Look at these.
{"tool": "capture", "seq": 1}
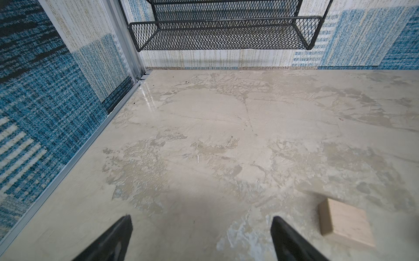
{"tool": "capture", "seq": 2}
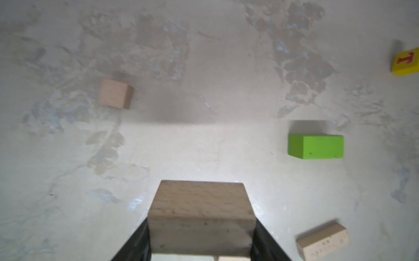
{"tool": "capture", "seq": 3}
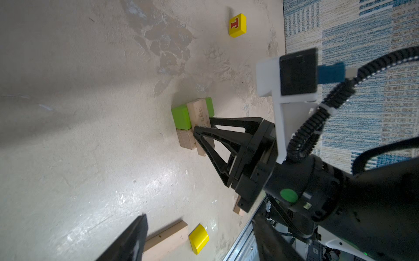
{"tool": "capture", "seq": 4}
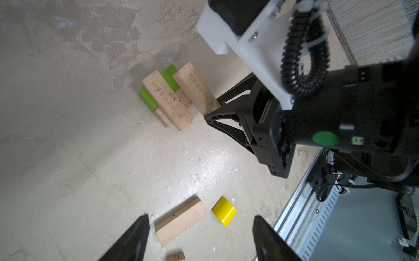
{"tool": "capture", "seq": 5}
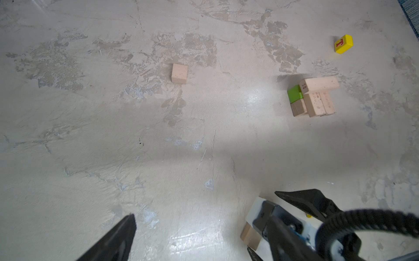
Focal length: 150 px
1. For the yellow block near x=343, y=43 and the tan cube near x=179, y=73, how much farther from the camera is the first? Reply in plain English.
The depth gap between the tan cube near x=179, y=73 and the farther yellow block near x=343, y=43 is 3.5 inches.
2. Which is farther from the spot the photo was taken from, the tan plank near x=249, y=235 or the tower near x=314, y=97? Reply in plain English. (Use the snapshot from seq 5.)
Of the two, the tan plank near x=249, y=235 and the tower near x=314, y=97, the farther is the tower.
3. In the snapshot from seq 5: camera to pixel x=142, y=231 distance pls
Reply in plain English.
The depth of pixel x=142, y=231 is 9.1 inches.
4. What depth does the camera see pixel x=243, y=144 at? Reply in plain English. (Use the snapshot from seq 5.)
From where the picture was taken, pixel x=243, y=144 is about 11.5 inches away.
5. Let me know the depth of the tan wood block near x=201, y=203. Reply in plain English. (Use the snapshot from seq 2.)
In camera coordinates, the tan wood block near x=201, y=203 has a depth of 3.1 inches.
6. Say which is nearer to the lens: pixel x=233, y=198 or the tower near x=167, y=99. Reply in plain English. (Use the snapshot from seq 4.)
Weighing pixel x=233, y=198 against the tower near x=167, y=99 for camera distance, the nearer is the tower near x=167, y=99.
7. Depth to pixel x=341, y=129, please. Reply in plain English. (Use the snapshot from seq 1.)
Pixel x=341, y=129 sits 8.8 inches from the camera.
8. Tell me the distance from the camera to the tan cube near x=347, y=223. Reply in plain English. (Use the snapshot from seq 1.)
The tan cube near x=347, y=223 lies at roughly 5.1 inches from the camera.
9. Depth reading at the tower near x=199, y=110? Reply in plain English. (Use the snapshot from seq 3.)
The camera is separated from the tower near x=199, y=110 by 7.9 inches.
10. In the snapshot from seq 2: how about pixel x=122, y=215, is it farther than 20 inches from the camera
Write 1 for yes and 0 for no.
0
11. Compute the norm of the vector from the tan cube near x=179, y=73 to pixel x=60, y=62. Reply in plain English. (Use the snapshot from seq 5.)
Between the tan cube near x=179, y=73 and pixel x=60, y=62, the distance is 8.9 inches.
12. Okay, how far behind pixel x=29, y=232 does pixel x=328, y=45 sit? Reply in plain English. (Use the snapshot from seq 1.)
With pixel x=29, y=232 set to zero depth, pixel x=328, y=45 sits at 7.3 inches.
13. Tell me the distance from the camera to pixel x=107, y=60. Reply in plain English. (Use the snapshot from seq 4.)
The picture puts pixel x=107, y=60 at a depth of 8.0 inches.
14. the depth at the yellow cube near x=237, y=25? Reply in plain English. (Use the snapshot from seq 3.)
The yellow cube near x=237, y=25 lies at roughly 11.4 inches from the camera.
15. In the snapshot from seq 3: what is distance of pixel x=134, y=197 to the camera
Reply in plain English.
Pixel x=134, y=197 has a depth from the camera of 7.5 inches.
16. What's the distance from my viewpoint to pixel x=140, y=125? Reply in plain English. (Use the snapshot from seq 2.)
The camera is separated from pixel x=140, y=125 by 7.8 inches.
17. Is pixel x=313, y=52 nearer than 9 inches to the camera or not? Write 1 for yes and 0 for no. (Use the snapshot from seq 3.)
1
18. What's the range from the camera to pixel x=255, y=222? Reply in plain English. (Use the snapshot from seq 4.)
From where the picture was taken, pixel x=255, y=222 is about 3.5 inches away.
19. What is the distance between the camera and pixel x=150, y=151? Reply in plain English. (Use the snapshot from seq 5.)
From the lens, pixel x=150, y=151 is about 10.4 inches away.
